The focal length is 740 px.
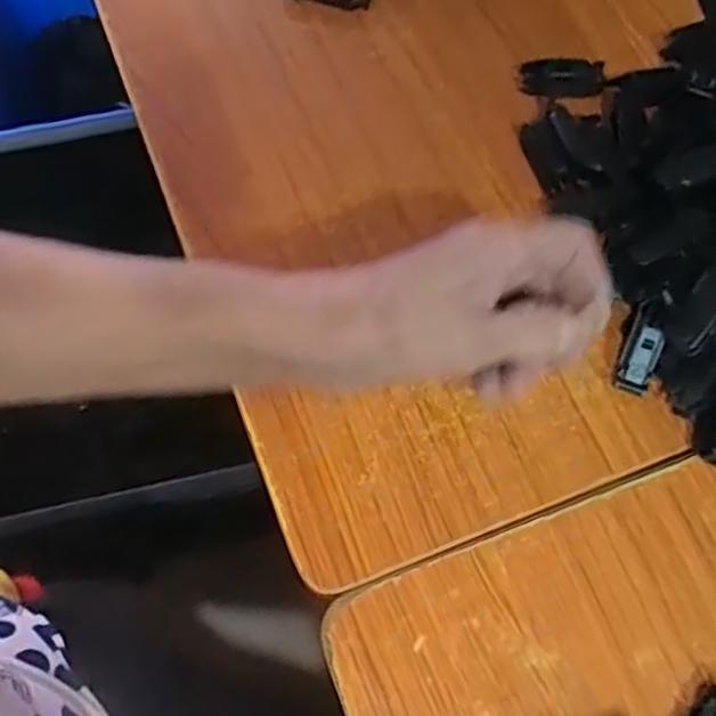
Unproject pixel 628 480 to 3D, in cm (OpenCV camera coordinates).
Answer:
(13.2, 6.0, 36.2)

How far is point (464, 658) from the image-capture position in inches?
13.03

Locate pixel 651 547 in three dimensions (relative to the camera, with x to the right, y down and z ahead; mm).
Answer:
(138, 89, 350)

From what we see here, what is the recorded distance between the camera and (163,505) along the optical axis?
0.67m

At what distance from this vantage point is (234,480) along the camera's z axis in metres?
0.66

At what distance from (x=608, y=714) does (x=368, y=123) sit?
1.084 feet

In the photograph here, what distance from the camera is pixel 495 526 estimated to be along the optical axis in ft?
1.16

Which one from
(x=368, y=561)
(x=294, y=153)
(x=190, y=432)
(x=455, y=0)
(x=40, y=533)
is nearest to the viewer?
(x=368, y=561)

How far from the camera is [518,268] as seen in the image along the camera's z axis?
28.1 cm

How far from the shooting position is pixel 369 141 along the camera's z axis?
1.423ft

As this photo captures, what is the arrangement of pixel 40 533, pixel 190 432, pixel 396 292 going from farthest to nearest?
pixel 190 432 > pixel 40 533 > pixel 396 292

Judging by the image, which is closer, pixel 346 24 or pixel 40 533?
pixel 346 24

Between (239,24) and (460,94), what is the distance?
14.6 centimetres

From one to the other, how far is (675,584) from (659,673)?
4.0 cm

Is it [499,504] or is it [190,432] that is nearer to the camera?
[499,504]

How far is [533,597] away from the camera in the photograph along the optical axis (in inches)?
13.46

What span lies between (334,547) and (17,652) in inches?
7.01

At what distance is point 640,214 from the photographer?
39.2 cm

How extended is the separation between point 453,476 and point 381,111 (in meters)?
0.22

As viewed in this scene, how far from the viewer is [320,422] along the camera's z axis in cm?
37.0

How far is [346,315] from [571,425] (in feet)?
0.53

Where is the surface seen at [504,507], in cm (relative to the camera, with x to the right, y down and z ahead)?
(7.0, 7.2, 35.7)

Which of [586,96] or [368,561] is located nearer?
[368,561]
